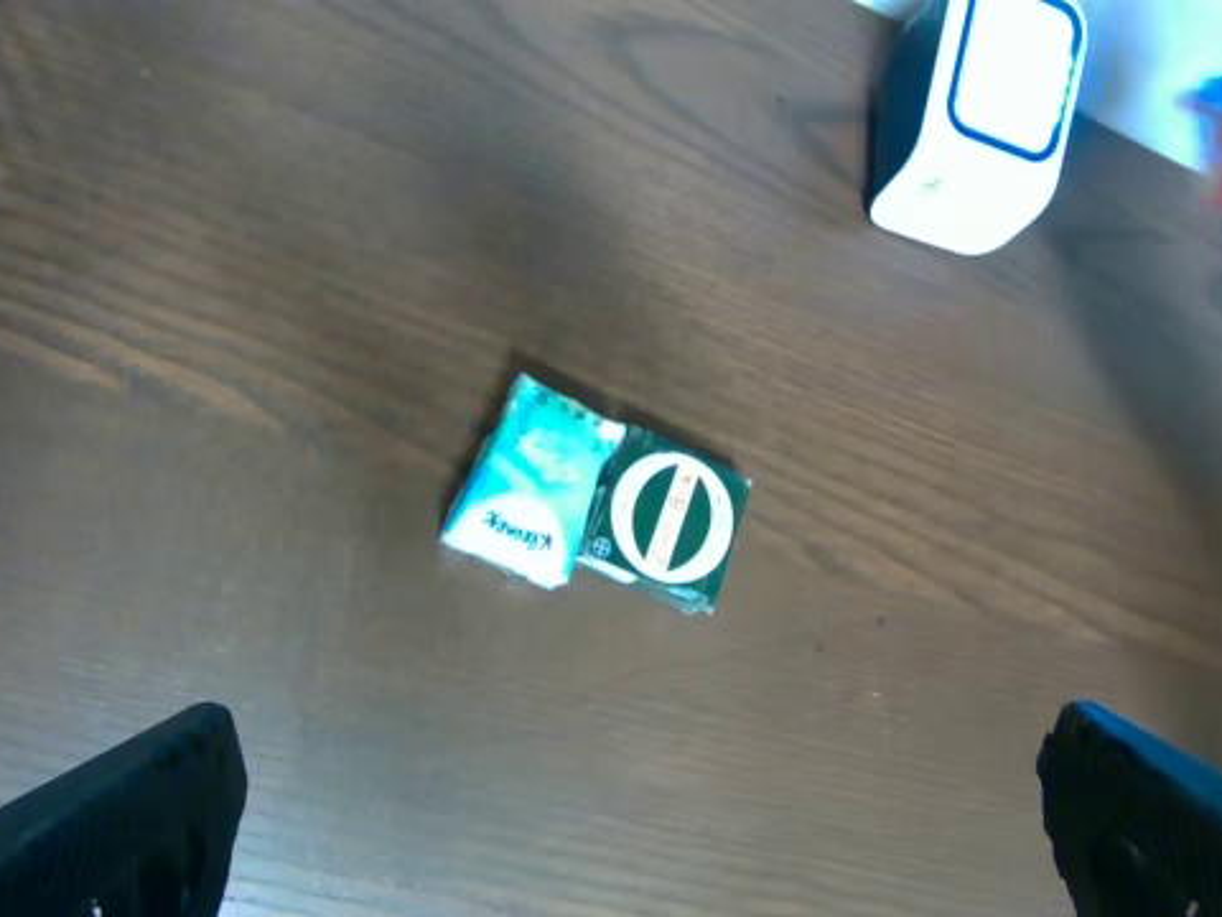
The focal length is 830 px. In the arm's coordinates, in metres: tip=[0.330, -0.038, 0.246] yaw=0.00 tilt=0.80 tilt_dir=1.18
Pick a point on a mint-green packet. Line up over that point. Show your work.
Mint-green packet: pixel (518, 518)
Spot straight below the gripper: (394, 704)
Offset right in the picture: about 0.038 m
Offset up in the picture: about 0.072 m
Picture right, in the arm's axes = (cos(yaw), sin(yaw)) = (cos(0.00), sin(0.00)) = (1.000, 0.000)
Picture up, in the arm's axes = (-sin(yaw), cos(yaw)) = (0.000, 1.000)
Move = offset right * picture right + offset up * picture up = 0.038 * (1.000, 0.000) + 0.072 * (0.000, 1.000) = (0.038, 0.072) m
New position = tip + move = (0.330, -0.038) + (0.038, 0.072) = (0.368, 0.034) m
Distance to move = sqrt(0.038^2 + 0.072^2) = 0.081 m
Lined up to begin with (within 0.02 m)? 0.081 >= 0.02, so no
